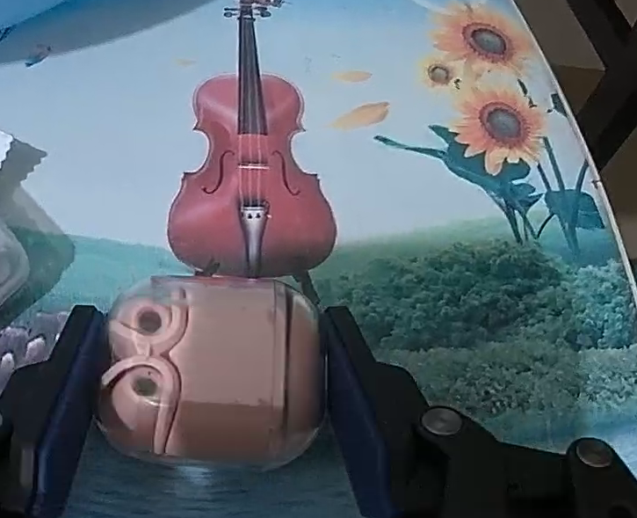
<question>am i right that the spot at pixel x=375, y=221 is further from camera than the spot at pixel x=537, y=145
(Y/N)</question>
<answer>N</answer>
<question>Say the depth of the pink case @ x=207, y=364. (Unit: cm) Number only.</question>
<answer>9.9</answer>
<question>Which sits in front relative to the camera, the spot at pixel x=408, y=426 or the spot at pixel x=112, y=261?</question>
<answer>spot at pixel x=408, y=426</answer>
